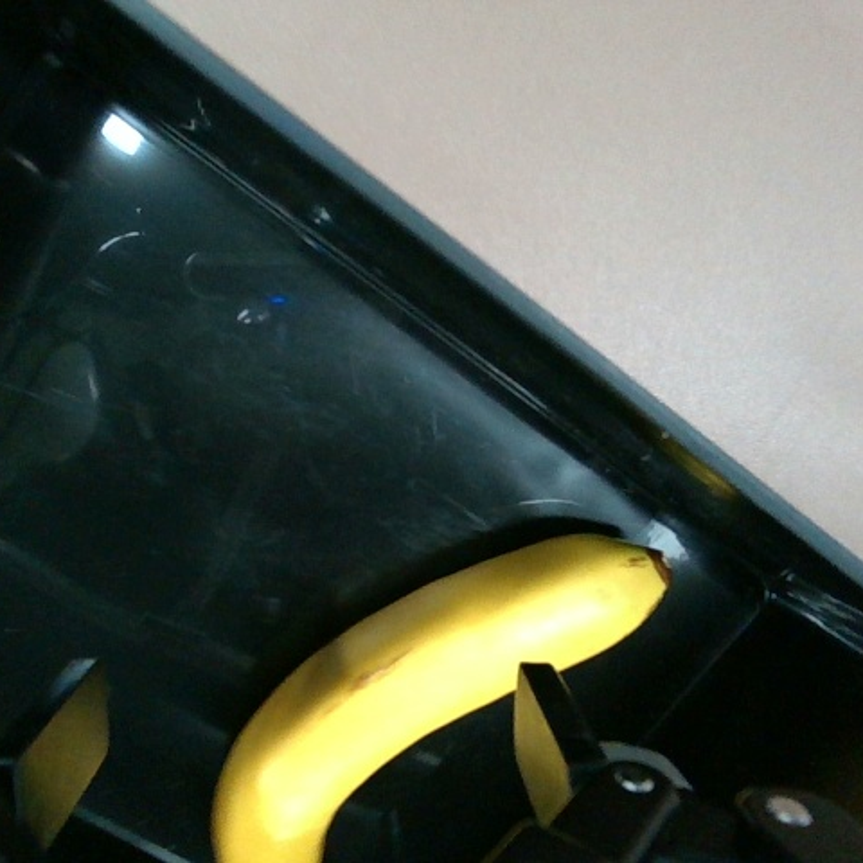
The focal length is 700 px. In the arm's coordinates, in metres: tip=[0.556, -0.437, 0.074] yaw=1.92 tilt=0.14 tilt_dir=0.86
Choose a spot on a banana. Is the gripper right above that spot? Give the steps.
Banana: pixel (439, 655)
Going straight down, the gripper lands at: (308, 575)
Gap right in the picture ≈ 0.038 m
Gap up in the picture ≈ -0.012 m
Picture right, in the arm's axes = (cos(yaw), sin(yaw)) = (cos(1.92), sin(1.92)) = (-0.342, 0.940)
Picture up, in the arm's axes = (-sin(yaw), cos(yaw)) = (-0.940, -0.342)
Move = gap right * picture right + gap up * picture up = 0.038 * (-0.342, 0.940) + (-0.012) * (-0.940, -0.342) = (-0.002, 0.040) m
Target = tip + move = (0.556, -0.437) + (-0.002, 0.040) = (0.554, -0.397) m
Distance to move = sqrt((-0.002)^2 + 0.040^2) = 0.040 m
Lined up (within 0.02 m)? 0.040 >= 0.02, so no
